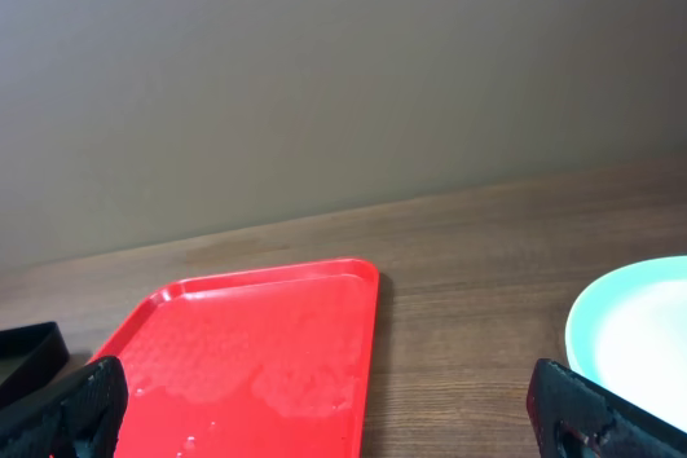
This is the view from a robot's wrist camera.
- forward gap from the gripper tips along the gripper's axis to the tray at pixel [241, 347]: 25 cm.
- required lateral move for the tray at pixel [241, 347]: Left.
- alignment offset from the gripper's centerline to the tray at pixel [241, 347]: 9 cm to the left, 21 cm down.
